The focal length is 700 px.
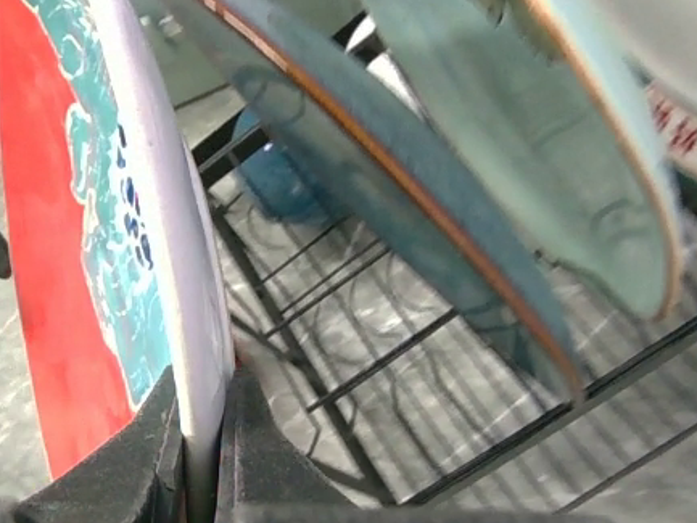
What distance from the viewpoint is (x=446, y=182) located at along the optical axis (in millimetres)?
175

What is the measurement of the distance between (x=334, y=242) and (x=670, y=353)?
37.1 centimetres

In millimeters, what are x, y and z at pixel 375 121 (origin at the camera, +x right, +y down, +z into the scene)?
(6, -32, 167)

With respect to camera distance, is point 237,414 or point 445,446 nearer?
point 237,414

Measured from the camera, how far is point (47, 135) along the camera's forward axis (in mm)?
223

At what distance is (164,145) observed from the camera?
11.7 cm

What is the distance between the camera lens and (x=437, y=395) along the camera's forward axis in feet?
1.769

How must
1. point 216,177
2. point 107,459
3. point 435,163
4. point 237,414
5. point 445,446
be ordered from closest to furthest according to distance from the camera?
point 107,459 < point 237,414 < point 435,163 < point 445,446 < point 216,177

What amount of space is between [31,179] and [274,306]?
0.380 m

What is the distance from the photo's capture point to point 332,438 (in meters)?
0.549

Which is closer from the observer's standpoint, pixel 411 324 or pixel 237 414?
pixel 237 414

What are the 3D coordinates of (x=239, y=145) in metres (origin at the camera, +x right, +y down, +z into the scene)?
(-0.087, -0.091, 0.546)

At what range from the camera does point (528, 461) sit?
50.2 cm

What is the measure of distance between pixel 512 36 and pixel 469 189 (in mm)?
92

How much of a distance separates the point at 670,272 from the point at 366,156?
4.53 inches

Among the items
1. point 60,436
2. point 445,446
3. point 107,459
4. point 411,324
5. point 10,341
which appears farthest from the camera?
point 10,341

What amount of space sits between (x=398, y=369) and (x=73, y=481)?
1.595 ft

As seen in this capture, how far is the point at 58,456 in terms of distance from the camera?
24.1cm

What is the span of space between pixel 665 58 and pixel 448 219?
20.0 cm

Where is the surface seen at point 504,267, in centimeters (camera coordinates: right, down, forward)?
(3.7, 0.2, 17.6)

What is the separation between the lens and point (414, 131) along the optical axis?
180 millimetres

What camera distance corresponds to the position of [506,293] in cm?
17.7

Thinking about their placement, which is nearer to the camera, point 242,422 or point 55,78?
point 242,422
